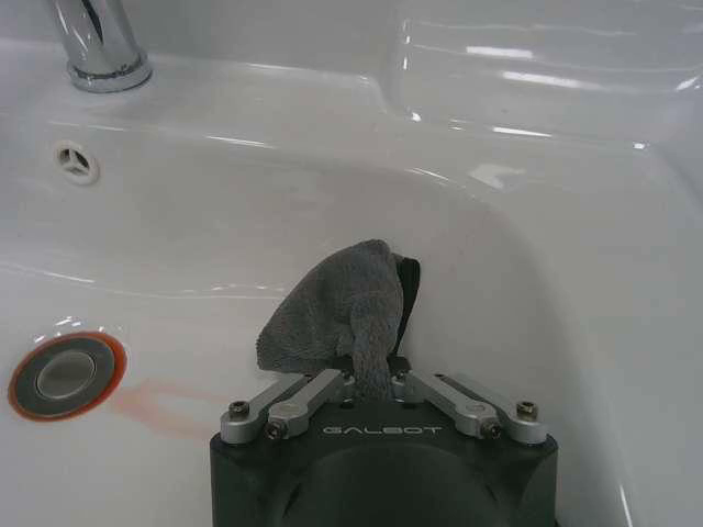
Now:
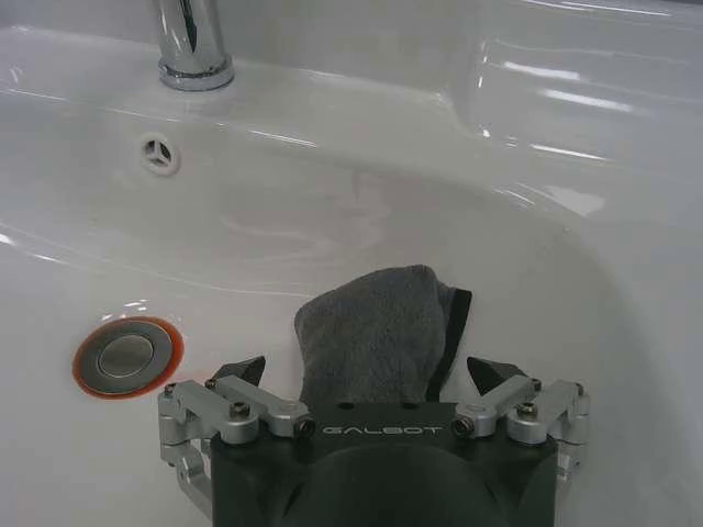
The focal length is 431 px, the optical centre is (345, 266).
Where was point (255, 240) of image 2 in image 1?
[190, 244]
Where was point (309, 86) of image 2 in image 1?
[233, 78]
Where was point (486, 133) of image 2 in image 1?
[416, 117]
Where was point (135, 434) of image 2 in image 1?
[79, 455]
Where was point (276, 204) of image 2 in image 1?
[206, 206]
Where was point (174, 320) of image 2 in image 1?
[115, 331]
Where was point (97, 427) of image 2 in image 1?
[38, 452]
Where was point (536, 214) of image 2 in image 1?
[463, 198]
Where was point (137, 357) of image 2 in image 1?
[78, 374]
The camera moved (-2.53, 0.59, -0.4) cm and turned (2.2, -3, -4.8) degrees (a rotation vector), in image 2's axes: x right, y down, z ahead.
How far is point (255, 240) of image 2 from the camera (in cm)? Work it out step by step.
Same point in image 1: (190, 244)
Lens distortion: small
Corrected for the turn = (190, 244) rotated by (-2.2, 3, 4.8) degrees = (217, 249)
Disparity in x = 217 − 255 = -38 px
Pixels from centre = 217 − 345 = -128 px
Depth = (focal length × move right − pixels from centre × move ahead) / disparity = (431 × (-2.53) − (-128) × (-0.4)) / (-38) = (-1090.43 − 51.2) / (-38) = -1141.63 / (-38) = 30.0 cm
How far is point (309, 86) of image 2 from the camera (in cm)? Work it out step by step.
Same point in image 1: (233, 78)
Lens distortion: small
Corrected for the turn = (233, 78) rotated by (-2.2, 3, 4.8) degrees = (273, 92)
Disparity in x = 273 − 309 = -36 px
Pixels from centre = 273 − 345 = -72 px
Depth = (focal length × move right − pixels from centre × move ahead) / disparity = (431 × (-2.53) − (-72) × (-0.4)) / (-36) = (-1090.43 − 28.8) / (-36) = -1119.23 / (-36) = 31.1 cm
